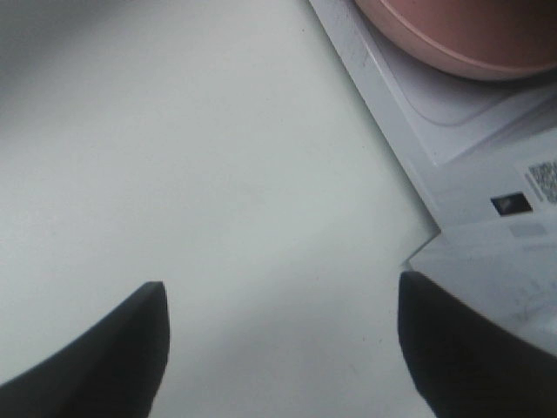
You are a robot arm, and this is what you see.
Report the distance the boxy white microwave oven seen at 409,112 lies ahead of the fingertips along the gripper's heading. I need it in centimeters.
~16.3 cm
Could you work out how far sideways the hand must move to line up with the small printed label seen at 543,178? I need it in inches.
4.1 in to the right
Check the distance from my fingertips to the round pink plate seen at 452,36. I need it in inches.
~8.8 in
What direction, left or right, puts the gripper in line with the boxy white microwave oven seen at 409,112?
Right
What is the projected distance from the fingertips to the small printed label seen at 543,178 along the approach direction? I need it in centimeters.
~6.0 cm
